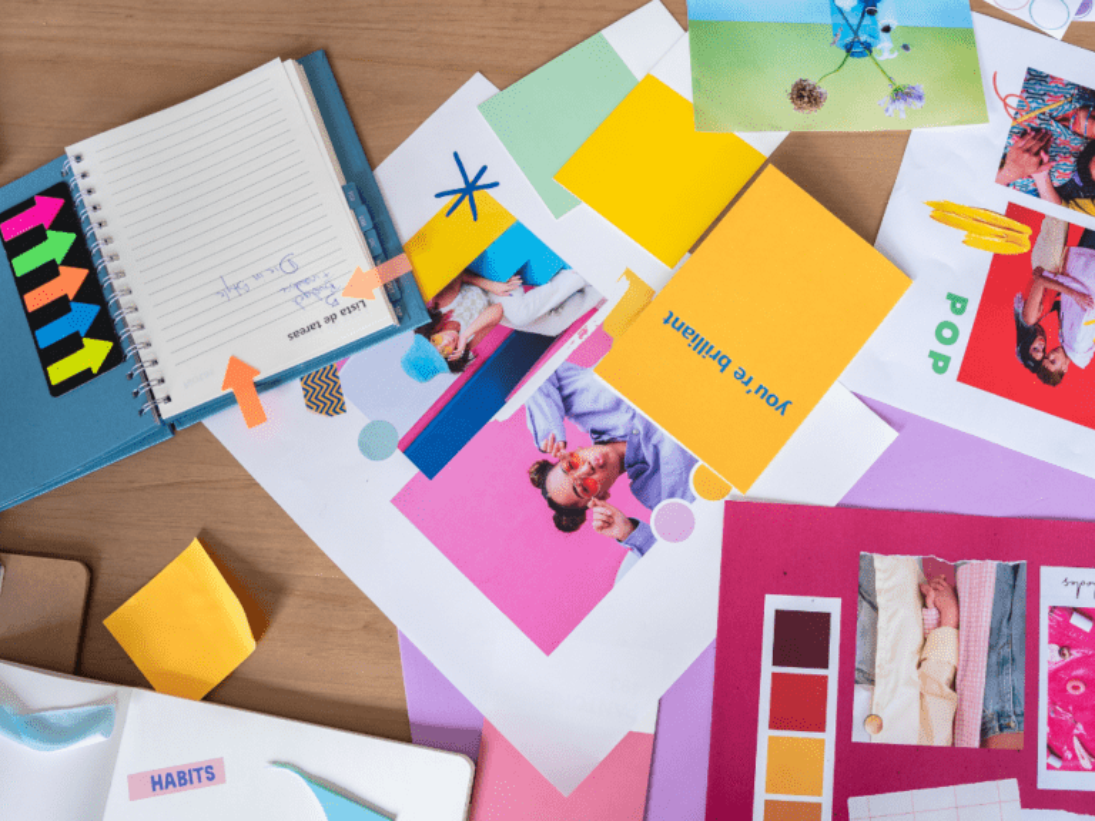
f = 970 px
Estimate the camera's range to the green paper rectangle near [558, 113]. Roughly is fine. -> 0.69 m
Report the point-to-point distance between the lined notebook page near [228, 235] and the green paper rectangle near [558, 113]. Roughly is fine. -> 0.24 m
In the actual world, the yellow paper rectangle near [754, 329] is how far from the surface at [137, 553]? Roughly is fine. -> 0.45 m
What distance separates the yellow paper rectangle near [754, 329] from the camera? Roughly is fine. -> 0.66 m
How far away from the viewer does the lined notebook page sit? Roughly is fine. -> 0.67 m
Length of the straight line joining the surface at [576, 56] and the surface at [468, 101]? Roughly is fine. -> 0.08 m
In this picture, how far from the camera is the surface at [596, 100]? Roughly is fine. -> 0.69 m
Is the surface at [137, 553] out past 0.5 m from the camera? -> yep
